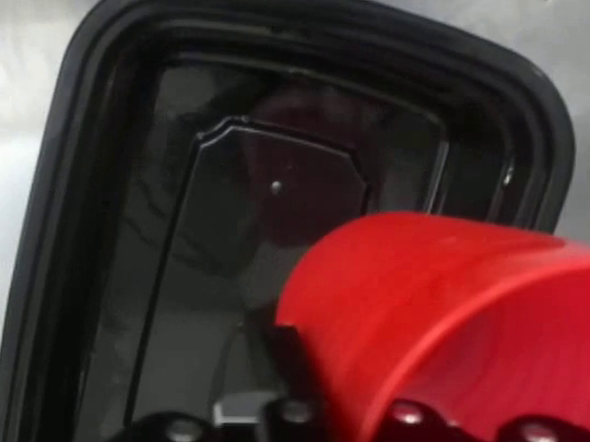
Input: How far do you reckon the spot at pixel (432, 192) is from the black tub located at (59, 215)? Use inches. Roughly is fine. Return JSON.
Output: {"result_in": 5}
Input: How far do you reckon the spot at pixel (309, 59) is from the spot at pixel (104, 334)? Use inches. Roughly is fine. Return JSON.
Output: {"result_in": 5}
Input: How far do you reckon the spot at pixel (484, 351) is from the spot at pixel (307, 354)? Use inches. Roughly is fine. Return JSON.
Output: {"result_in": 3}
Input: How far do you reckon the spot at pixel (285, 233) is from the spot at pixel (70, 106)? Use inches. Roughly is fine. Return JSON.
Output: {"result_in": 4}
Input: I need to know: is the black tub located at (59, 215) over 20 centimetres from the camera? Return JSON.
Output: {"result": true}
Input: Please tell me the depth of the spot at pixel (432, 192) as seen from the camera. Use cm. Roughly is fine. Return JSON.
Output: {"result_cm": 29}
